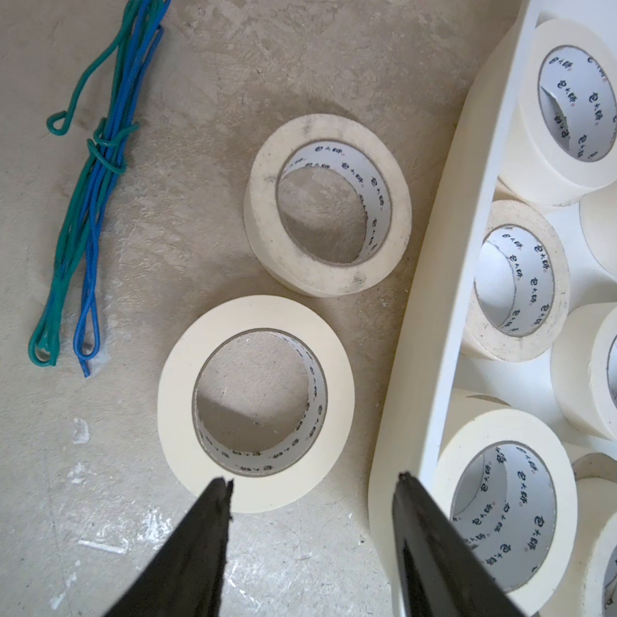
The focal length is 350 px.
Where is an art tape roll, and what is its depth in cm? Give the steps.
Position in the image: (276, 474)
Edges: (157, 404), (354, 404)
Size in pixels = 354 - 157 = 197 px
Physical size ~ 11.4 cm
Distance = focal length * physical size / size in pixels = 350 * 11.4 / 197 = 20.3 cm
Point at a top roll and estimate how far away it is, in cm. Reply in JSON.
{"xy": [567, 80], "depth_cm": 27.4}
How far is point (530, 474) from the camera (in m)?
0.228
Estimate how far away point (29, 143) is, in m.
0.207
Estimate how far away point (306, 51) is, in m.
0.267
